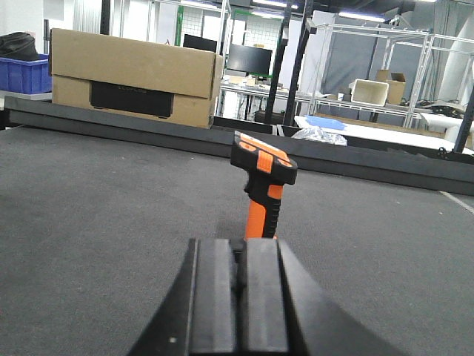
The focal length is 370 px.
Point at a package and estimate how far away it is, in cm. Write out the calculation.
Pixel: (167, 83)
Edges: (51, 65), (219, 91)
Span in pixels = √((219 − 51)² + (91 − 65)²) = 170 px
Actual span ≈ 49.7 cm
Distance = focal length × actual span ÷ span in pixels = 370 × 49.7 ÷ 170 = 108.2 cm
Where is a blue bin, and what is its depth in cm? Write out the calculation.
Pixel: (22, 77)
Edges: (25, 61), (25, 93)
Span in pixels = 93 − 61 = 32 px
Actual span ≈ 15.0 cm
Distance = focal length × actual span ÷ span in pixels = 370 × 15.0 ÷ 32 = 173.4 cm
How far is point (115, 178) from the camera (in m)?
0.799
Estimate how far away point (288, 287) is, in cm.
8.7
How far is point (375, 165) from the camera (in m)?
1.081
